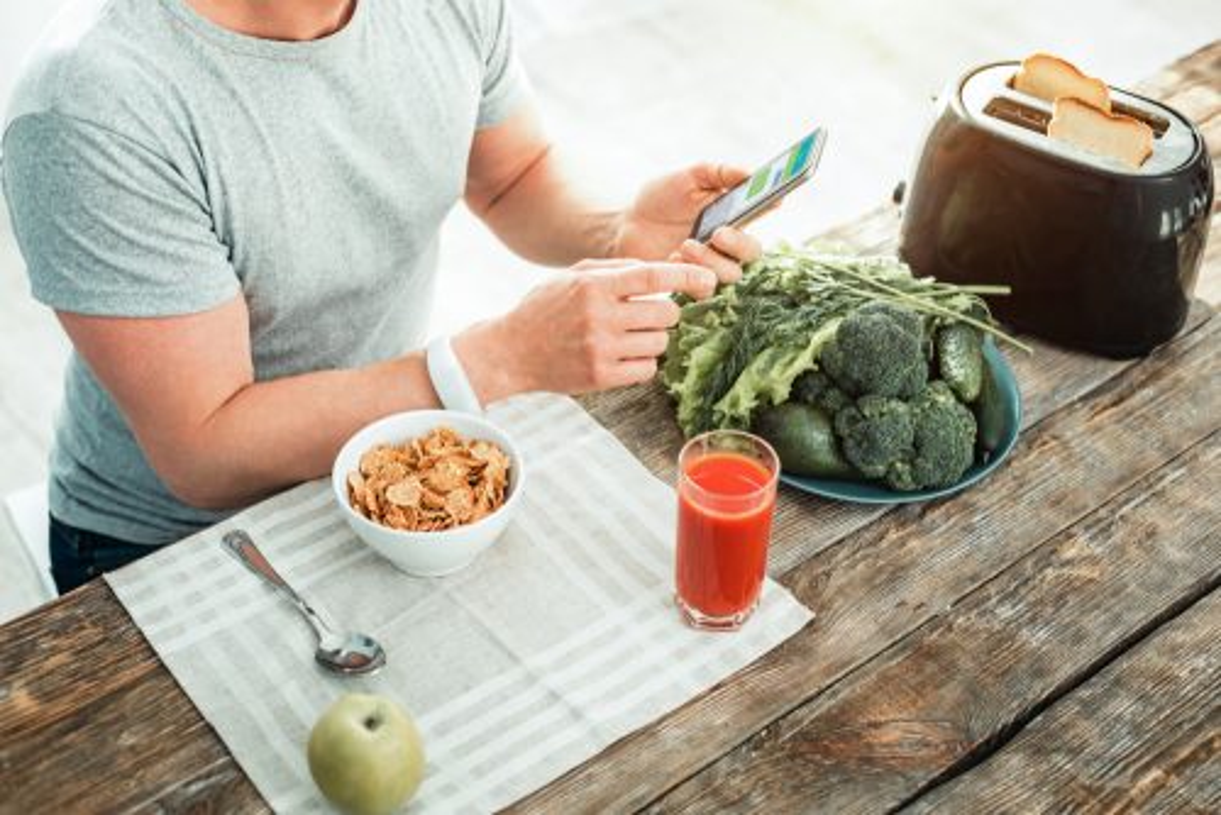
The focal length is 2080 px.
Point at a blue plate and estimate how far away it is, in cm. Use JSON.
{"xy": [965, 481], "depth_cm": 152.1}
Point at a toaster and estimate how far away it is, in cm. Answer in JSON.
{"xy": [1061, 215], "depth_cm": 162.5}
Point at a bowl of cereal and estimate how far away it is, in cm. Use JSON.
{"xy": [428, 489], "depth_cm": 143.0}
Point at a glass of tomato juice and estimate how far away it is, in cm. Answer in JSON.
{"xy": [724, 525], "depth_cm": 136.8}
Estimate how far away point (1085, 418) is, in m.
1.614
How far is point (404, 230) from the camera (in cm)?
167.7
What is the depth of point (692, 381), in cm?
157.3
